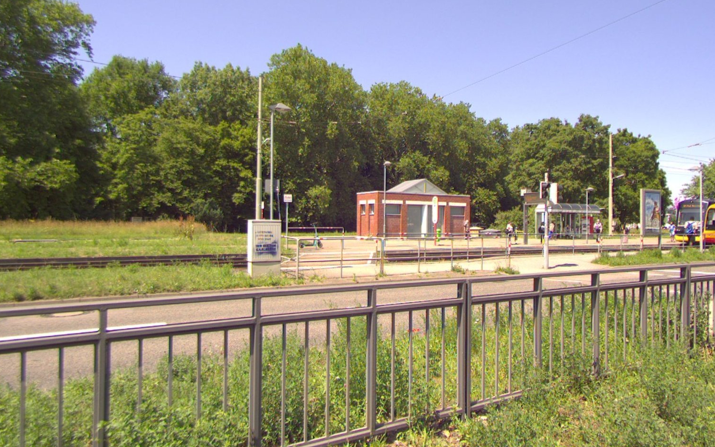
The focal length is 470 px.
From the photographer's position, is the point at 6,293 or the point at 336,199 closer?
the point at 6,293

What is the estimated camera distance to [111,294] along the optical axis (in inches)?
369

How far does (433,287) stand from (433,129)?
59877 millimetres

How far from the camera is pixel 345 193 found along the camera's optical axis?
60839mm

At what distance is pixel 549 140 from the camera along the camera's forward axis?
59924mm

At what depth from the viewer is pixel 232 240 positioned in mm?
24402

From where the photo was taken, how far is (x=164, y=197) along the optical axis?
151 feet

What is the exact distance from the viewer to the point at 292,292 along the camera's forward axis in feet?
34.1

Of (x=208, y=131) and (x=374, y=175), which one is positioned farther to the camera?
(x=374, y=175)

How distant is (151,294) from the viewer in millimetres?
9739

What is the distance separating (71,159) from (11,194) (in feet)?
24.1

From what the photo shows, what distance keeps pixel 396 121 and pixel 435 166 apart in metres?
8.62

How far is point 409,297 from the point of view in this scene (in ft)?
30.9

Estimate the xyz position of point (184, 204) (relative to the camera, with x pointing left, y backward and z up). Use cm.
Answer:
(1723, -4720, 178)

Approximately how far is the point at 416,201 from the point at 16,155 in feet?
98.4

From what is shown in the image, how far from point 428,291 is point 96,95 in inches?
2952

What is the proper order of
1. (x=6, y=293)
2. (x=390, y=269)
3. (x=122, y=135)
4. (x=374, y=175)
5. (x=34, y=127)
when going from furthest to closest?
(x=374, y=175), (x=122, y=135), (x=34, y=127), (x=390, y=269), (x=6, y=293)

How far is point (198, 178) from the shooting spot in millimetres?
50240

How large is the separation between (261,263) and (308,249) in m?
9.80

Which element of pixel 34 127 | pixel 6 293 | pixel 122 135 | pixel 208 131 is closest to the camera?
pixel 6 293

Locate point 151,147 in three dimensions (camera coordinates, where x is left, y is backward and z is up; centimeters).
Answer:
(2097, -4816, 742)

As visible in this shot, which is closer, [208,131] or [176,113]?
[208,131]

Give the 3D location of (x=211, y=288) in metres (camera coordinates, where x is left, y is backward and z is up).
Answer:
(3.17, -10.32, -1.35)
